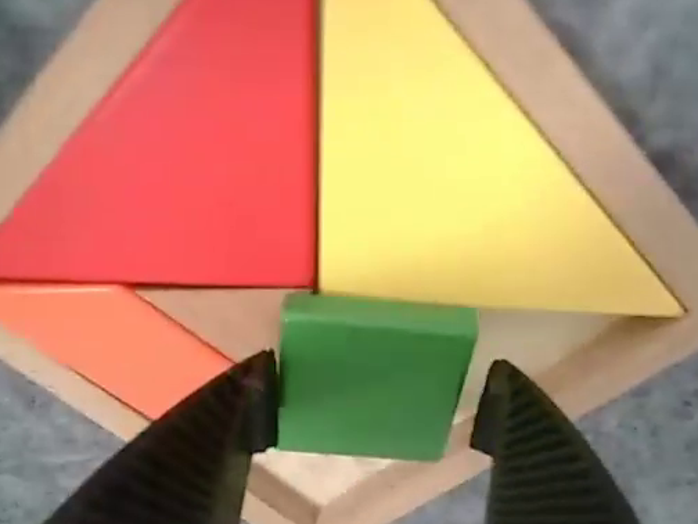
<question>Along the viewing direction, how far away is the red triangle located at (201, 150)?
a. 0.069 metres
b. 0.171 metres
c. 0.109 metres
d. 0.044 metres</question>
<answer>c</answer>
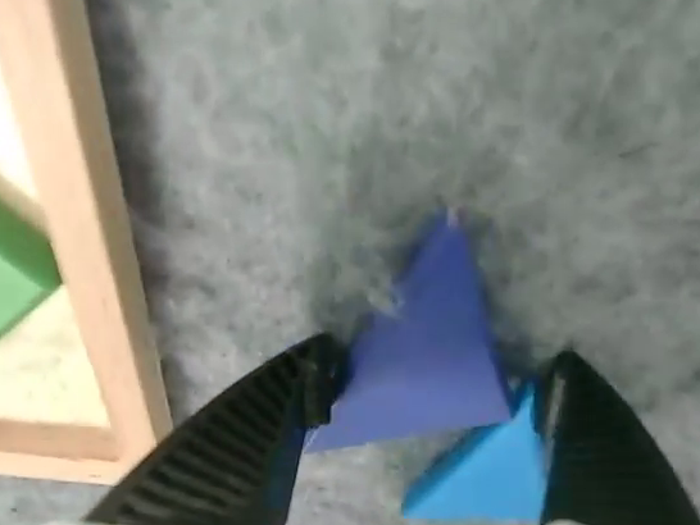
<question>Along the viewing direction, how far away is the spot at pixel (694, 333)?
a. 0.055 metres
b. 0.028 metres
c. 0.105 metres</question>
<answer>c</answer>
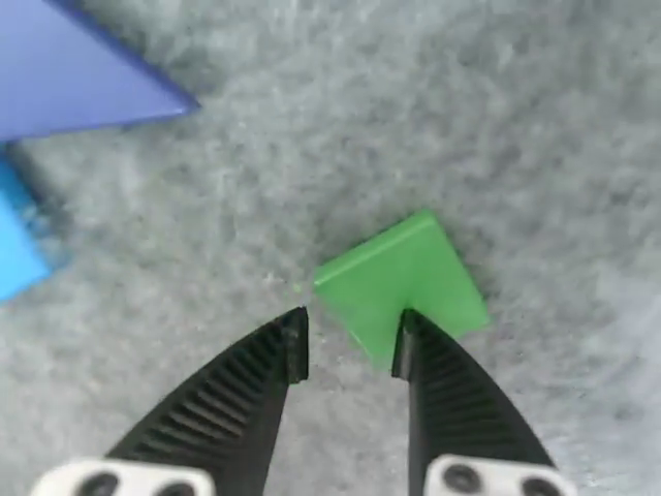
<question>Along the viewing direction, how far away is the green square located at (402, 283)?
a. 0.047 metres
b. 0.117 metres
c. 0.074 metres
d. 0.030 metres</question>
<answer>b</answer>
